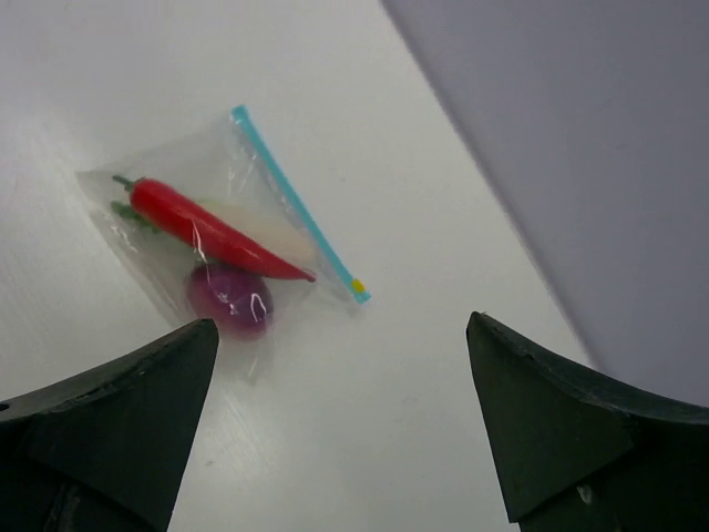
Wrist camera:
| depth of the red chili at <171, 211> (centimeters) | 35 |
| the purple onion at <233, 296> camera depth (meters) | 0.39 |
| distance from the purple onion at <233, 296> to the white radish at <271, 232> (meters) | 0.08 |
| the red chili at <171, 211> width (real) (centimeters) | 3 |
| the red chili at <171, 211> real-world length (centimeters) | 17 |
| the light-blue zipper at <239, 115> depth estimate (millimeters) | 447 |
